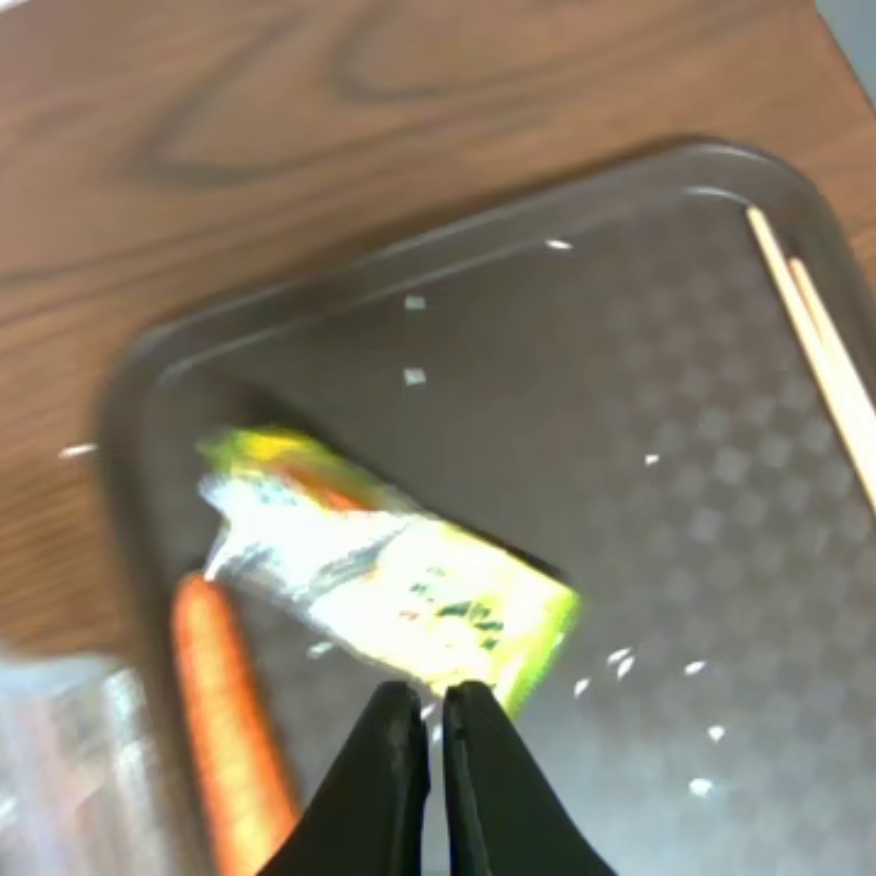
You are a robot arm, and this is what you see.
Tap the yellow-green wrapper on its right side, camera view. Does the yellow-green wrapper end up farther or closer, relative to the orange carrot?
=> closer
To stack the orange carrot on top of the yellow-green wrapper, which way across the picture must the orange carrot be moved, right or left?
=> right
